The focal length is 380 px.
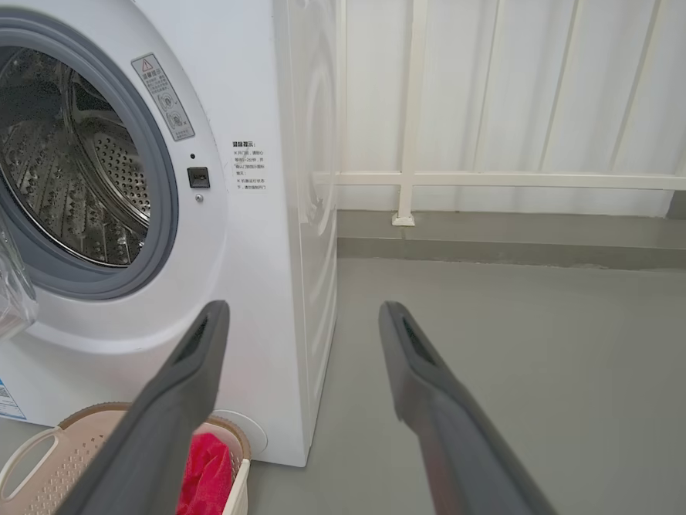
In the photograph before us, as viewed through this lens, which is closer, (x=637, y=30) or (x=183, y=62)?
(x=183, y=62)

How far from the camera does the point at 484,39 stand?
124.0 centimetres

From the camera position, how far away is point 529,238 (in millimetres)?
1281

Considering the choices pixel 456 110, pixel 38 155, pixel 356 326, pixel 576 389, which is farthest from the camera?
pixel 456 110

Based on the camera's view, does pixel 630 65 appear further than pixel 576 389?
Yes

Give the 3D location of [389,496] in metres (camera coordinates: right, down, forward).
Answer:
(0.071, 0.367, 0.569)

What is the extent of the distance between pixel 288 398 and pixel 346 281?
690mm

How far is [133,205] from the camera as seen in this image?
0.84 metres

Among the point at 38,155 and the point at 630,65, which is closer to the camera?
the point at 38,155

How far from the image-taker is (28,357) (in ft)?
1.74

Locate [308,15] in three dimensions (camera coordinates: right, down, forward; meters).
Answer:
(-0.041, -0.276, 0.444)

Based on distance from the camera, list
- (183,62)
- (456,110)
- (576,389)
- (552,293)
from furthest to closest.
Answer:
(456,110)
(552,293)
(576,389)
(183,62)

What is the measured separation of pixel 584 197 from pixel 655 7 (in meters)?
0.57

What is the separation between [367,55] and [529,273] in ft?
2.80

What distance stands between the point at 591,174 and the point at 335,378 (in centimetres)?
106.7

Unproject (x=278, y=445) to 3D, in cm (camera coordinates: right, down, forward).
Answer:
(-10.0, 29.2, 55.9)

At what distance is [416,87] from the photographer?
3.937 feet

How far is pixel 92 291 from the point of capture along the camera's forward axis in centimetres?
48.4

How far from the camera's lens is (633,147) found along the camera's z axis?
1.34m

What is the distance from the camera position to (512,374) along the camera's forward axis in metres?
0.82

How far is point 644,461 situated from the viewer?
2.117ft

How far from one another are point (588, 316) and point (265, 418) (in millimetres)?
886

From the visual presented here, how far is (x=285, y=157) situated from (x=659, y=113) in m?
1.43
